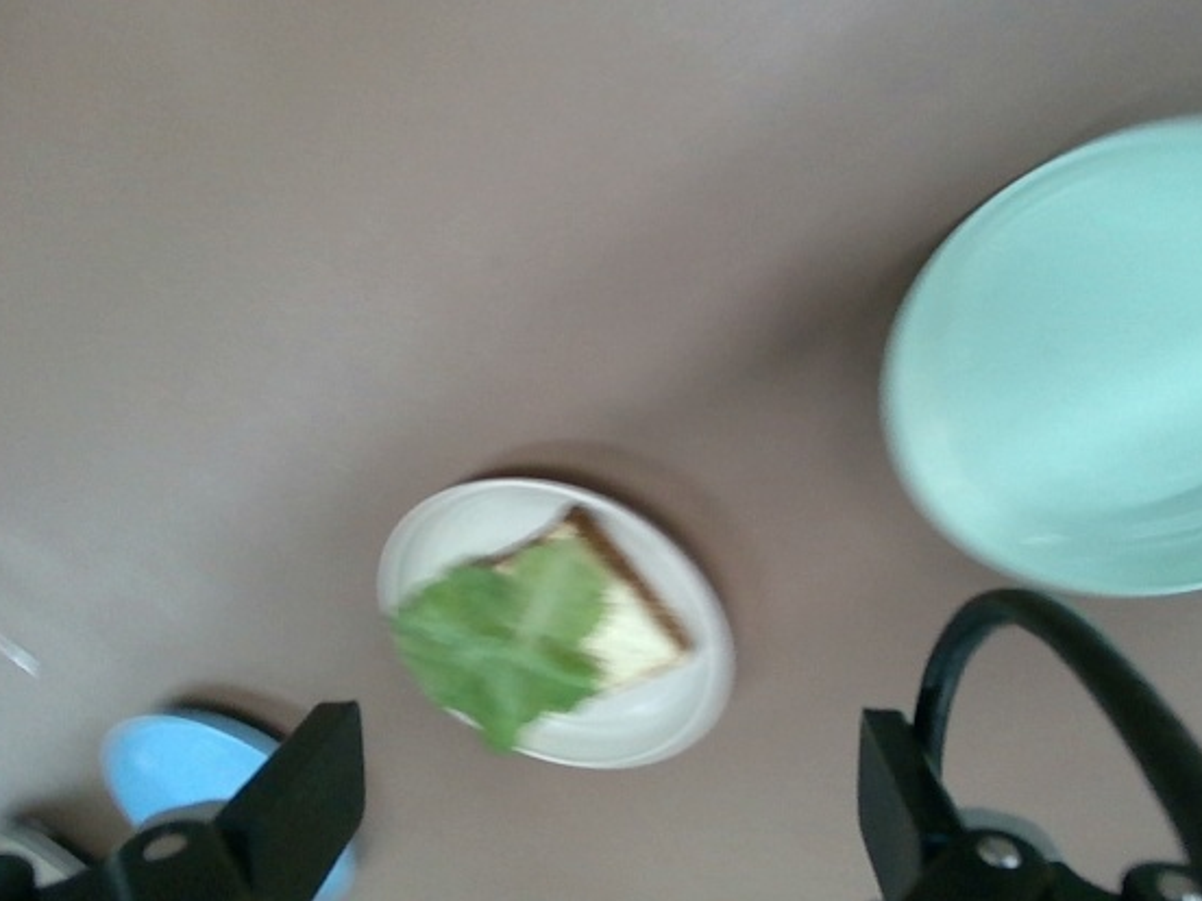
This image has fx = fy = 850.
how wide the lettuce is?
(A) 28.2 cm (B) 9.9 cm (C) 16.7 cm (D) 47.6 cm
B
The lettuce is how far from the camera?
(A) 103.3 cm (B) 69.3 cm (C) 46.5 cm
C
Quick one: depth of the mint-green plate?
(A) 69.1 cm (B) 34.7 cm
B
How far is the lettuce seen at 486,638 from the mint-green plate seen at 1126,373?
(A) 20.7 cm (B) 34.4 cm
B
